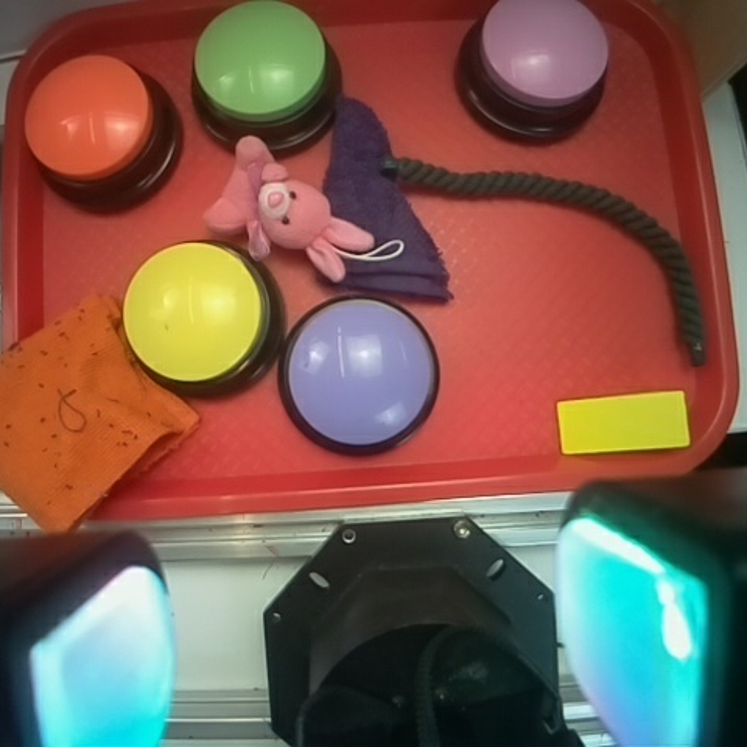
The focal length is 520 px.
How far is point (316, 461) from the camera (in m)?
0.284
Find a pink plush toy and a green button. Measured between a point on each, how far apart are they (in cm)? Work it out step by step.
Pink plush toy: at (277, 209), depth ≈ 25.3 cm
Green button: at (260, 53), depth ≈ 26.4 cm
Offset in the image plane ≈ 8.9 cm
Depth offset = 26.4 - 25.3 = 1.1 cm
Straight-line distance = √(offset in the image plane² + depth offset²) = √(8.9² + 1.1²) = 9.0 cm
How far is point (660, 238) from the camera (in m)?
0.285
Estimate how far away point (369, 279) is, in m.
0.275
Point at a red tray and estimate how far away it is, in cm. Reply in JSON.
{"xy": [562, 315], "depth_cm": 29.1}
